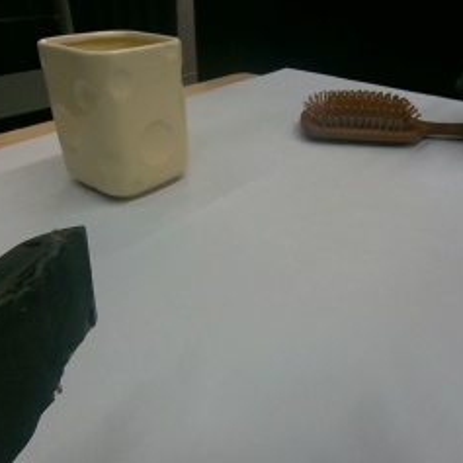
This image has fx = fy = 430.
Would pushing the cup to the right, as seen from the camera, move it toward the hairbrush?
yes
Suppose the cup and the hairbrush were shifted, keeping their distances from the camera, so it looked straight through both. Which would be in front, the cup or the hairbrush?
the cup
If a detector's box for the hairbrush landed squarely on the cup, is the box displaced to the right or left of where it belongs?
left
